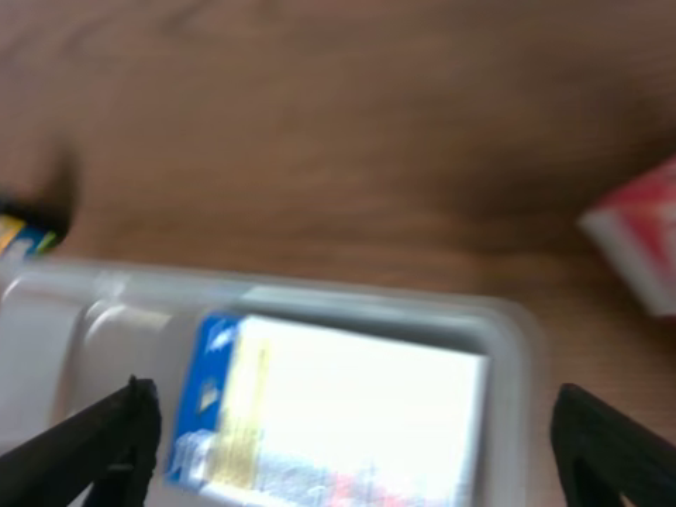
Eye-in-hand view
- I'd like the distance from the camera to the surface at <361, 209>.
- ~0.310 m
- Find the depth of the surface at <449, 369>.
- ~0.236 m
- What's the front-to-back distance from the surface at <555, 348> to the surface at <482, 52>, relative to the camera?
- ~0.061 m
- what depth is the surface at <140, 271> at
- ~0.348 m
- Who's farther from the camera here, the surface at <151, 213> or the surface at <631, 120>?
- The surface at <151, 213>
